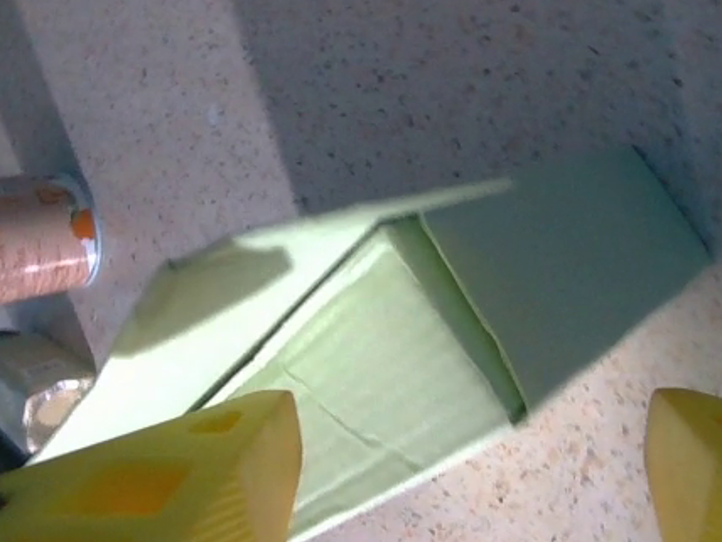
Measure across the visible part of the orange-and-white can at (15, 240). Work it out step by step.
Real size: about 6.9 cm
Opposite edges: (13, 178), (18, 299)
Apparent size = sqrt((18 - 13)^2 + (299 - 178)^2) = 121 px
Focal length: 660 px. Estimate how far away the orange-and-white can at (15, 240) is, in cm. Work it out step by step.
Depth = focal length * real size / apparent size = 660 * 6.9 / 121 = 37.6 cm
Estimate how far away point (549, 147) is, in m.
0.21
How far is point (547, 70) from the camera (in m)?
0.20
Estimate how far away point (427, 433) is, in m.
0.11
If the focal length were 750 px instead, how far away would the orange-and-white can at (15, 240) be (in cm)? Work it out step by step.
Depth = focal length * real size / apparent size = 750 * 6.9 / 121 = 42.8 cm
